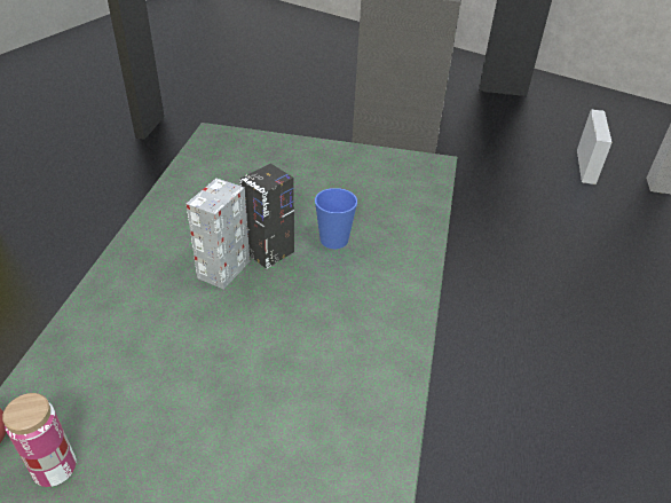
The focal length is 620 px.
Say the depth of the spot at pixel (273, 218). 118.1 cm
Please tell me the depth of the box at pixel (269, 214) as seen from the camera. 116.9 cm
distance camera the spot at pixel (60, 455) 84.5 cm
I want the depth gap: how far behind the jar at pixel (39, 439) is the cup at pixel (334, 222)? 44.5 cm
